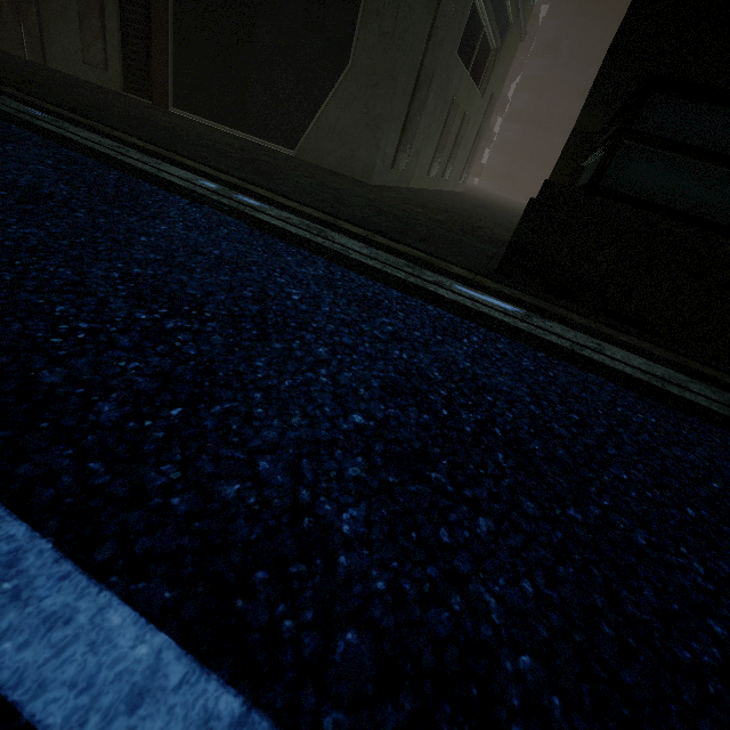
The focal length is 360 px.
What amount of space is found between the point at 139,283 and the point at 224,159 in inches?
186

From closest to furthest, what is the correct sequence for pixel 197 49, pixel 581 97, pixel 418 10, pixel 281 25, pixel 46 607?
pixel 46 607 → pixel 418 10 → pixel 281 25 → pixel 197 49 → pixel 581 97

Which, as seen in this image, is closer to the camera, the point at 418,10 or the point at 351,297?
the point at 351,297

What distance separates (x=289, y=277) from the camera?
2.41 meters

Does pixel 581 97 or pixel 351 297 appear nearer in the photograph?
pixel 351 297

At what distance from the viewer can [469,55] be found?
11266 mm

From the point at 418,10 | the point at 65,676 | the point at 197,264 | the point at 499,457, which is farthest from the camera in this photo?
the point at 418,10

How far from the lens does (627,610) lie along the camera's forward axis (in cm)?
103

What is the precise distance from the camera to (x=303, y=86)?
8.41 meters

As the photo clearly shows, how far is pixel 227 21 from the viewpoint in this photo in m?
8.54

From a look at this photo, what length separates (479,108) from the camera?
47.1 ft

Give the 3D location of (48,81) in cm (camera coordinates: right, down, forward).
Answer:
(-665, -596, 767)

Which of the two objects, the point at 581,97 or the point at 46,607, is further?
the point at 581,97

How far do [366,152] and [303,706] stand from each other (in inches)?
372

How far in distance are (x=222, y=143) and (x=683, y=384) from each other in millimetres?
8207

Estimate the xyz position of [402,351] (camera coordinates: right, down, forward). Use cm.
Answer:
(20, -7, 197)

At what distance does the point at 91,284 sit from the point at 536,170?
158 feet

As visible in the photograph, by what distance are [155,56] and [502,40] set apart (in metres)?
11.8

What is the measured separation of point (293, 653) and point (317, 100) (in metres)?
10.2

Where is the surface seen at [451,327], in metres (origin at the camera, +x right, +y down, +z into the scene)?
(0.58, -0.25, 2.47)

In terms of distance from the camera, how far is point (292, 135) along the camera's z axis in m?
8.95

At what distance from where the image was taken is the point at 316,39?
7.93m

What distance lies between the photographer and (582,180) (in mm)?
5867
